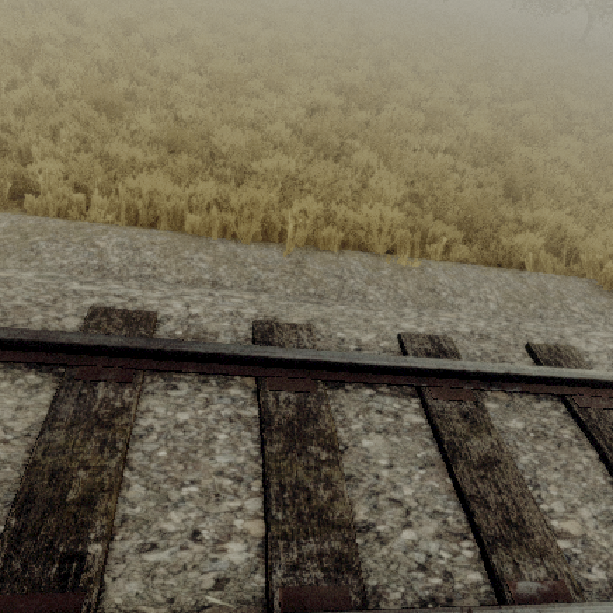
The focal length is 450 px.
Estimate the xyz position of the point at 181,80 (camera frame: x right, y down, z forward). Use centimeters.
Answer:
(-237, -428, 815)

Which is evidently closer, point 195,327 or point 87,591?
point 87,591

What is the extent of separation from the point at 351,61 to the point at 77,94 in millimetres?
8257

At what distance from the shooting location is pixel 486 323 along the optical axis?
4.34 metres

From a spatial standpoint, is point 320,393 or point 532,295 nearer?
point 320,393

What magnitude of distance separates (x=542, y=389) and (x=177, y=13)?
14357mm

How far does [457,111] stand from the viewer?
1081 centimetres

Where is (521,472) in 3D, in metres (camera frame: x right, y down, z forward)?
(1.42, 1.09, 3.13)

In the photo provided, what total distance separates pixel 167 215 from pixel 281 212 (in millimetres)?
1384

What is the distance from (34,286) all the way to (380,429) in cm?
279

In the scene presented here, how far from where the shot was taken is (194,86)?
8385mm

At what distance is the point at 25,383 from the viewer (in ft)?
8.98

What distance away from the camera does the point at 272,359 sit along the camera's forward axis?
10.1ft

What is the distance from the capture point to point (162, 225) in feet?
16.1

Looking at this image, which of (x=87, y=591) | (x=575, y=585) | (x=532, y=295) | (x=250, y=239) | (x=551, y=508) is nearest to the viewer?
(x=87, y=591)

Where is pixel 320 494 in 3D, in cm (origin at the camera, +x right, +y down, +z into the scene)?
(7, 106, 262)

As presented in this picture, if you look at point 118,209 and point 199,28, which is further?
point 199,28

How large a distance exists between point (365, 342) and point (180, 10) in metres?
13.9

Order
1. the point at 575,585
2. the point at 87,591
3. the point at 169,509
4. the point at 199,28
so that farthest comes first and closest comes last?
the point at 199,28 > the point at 575,585 > the point at 169,509 > the point at 87,591

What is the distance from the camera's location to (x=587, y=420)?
356cm

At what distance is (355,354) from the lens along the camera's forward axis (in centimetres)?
326

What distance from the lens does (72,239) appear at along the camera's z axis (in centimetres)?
406

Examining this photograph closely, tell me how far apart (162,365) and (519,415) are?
2649mm
